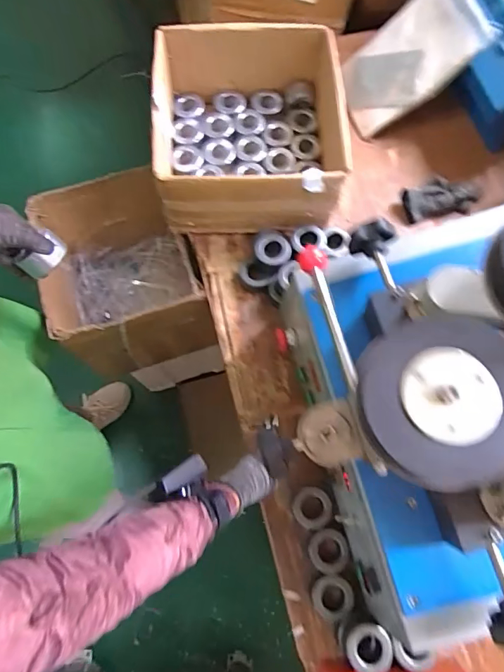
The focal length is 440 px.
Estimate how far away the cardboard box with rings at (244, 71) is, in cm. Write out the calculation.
Opposite edges: (251, 23), (251, 232)
True size: about 38.4 cm
Apparent size = 232 - 23 = 209 px
Depth = focal length * true size / apparent size = 440 * 38.4 / 209 = 80.8 cm
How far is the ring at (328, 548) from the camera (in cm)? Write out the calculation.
Opposite edges: (328, 528), (328, 574)
True size: about 7.1 cm
Apparent size = 574 - 528 = 46 px
Depth = focal length * true size / apparent size = 440 * 7.1 / 46 = 67.9 cm
